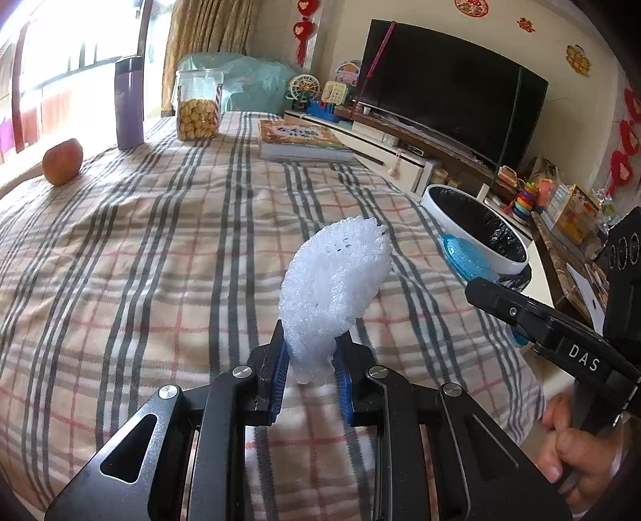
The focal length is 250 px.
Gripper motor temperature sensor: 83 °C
Depth-wise, point <266, 53> or the desk at <140, 261>: which comes first? the desk at <140, 261>
Which has the larger distance to the camera, point <184, 264> or point <142, 114>? point <142, 114>
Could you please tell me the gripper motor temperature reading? 83 °C
How far is point <226, 64> from where the picture was taken? 151.0 centimetres
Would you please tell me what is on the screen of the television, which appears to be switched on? Nothing; the screen is dark.
Give the depth of point <401, 174> relative to the camera. 135.3 centimetres
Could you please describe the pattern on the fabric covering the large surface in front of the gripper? A plaid (checked) pattern
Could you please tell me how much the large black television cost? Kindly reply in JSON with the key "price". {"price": "cannot be determined from the photo"}
